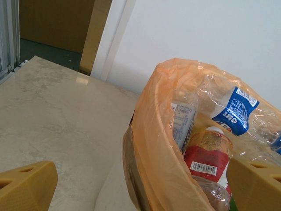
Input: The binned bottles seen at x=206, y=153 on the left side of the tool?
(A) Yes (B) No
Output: B
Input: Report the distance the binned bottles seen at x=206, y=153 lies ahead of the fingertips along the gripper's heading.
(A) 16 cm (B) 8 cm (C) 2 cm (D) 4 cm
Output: B
